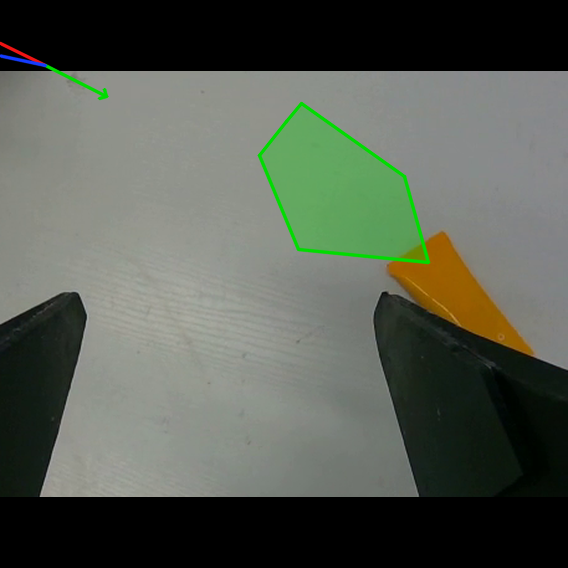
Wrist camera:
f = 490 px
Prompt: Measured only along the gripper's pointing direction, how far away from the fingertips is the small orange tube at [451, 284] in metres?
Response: ~0.091 meters.

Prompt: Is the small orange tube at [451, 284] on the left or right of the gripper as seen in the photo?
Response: Right.

